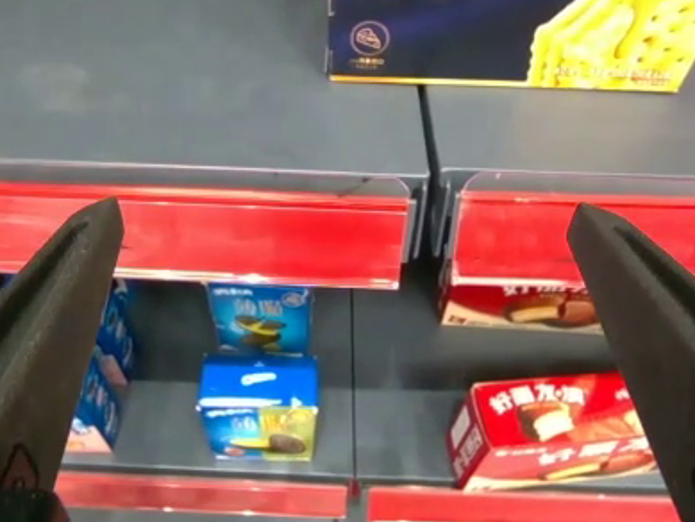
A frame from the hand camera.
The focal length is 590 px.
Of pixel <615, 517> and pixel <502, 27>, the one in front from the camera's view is pixel <502, 27>.
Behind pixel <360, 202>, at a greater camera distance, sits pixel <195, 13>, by 65 millimeters.
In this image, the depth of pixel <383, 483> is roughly 564 millimeters.
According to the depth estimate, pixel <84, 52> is 269 millimeters from the camera.
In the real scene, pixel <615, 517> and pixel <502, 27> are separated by 509 millimeters, point to point.
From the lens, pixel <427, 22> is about 246 millimeters away.
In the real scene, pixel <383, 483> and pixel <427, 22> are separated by 446 millimeters, point to point.
